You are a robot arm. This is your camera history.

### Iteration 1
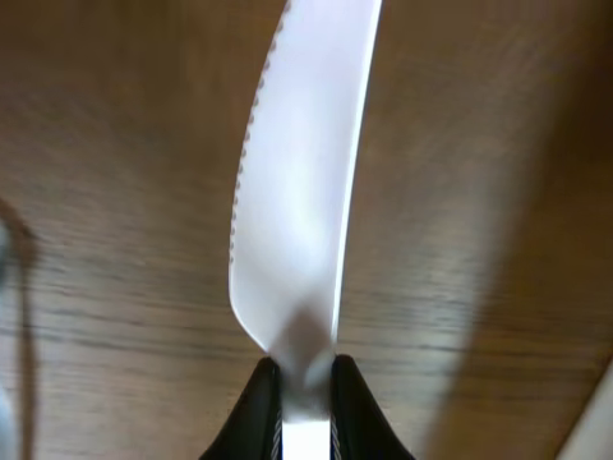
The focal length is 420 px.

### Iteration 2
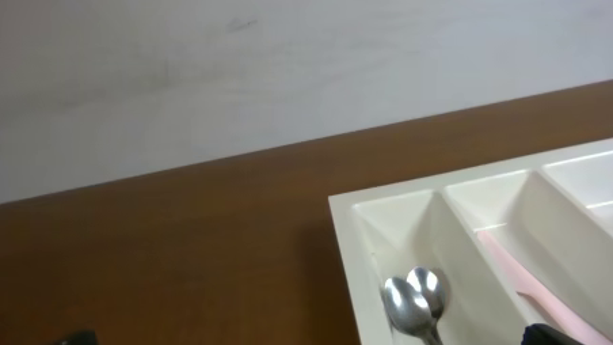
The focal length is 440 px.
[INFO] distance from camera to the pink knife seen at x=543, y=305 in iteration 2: 29cm.
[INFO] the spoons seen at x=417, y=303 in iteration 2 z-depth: 30cm.
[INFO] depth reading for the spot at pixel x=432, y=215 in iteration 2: 37cm.
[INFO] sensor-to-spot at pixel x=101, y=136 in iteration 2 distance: 61cm.
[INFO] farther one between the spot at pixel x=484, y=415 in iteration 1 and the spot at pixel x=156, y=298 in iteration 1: The spot at pixel x=484, y=415 in iteration 1.
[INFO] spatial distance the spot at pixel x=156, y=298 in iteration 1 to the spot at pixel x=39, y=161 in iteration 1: 5cm.
